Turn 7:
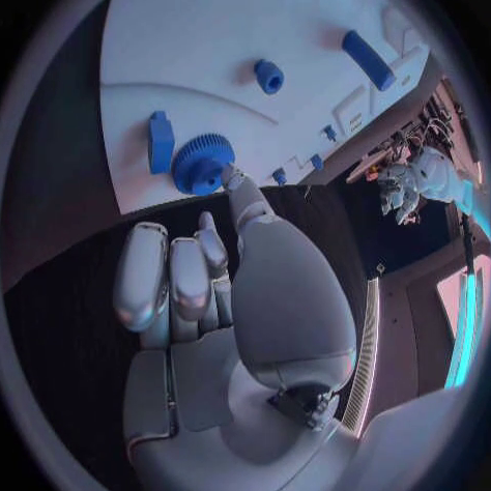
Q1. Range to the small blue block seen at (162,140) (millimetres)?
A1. 56

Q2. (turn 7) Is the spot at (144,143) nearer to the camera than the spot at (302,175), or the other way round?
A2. spot at (144,143)

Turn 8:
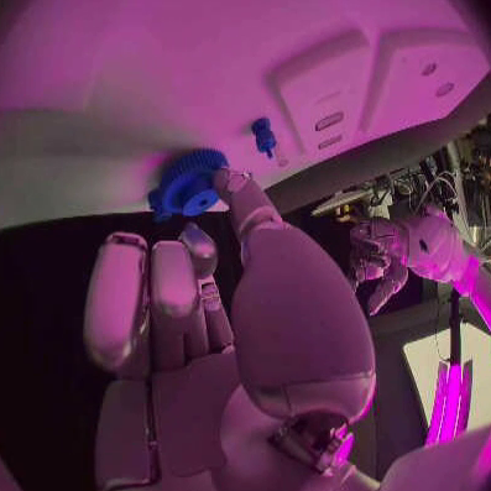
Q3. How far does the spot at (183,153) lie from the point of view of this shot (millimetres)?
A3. 104

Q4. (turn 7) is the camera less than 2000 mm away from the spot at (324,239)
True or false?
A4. True

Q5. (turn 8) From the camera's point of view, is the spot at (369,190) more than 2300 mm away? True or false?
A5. False

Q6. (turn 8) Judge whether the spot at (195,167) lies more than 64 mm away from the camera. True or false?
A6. True

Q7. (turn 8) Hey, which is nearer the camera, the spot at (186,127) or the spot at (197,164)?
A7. spot at (186,127)

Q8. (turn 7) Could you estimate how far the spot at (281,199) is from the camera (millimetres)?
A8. 912

